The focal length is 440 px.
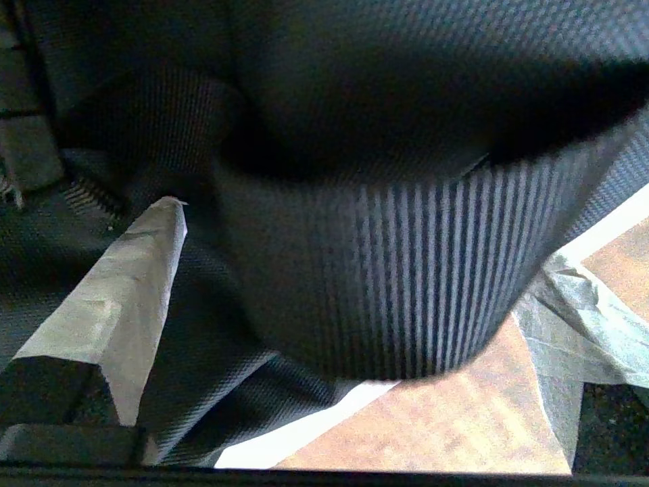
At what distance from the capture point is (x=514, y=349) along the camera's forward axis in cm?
28.6

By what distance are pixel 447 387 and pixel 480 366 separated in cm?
2.5

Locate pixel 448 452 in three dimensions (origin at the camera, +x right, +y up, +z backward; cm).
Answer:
(7.9, -13.3, -28.0)

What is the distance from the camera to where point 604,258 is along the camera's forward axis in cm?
29.3

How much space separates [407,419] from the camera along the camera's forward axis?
280 millimetres

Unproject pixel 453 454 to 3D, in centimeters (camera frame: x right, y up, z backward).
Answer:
(8.2, -13.4, -28.0)

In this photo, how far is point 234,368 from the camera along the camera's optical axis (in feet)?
0.609

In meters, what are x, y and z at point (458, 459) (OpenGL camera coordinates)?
(0.085, -0.137, -0.280)

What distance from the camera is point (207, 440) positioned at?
18.5 centimetres

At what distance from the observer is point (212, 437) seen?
0.613 feet

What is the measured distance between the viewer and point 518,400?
0.284 metres

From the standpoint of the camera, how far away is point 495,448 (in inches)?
11.10

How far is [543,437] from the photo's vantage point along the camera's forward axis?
0.284m
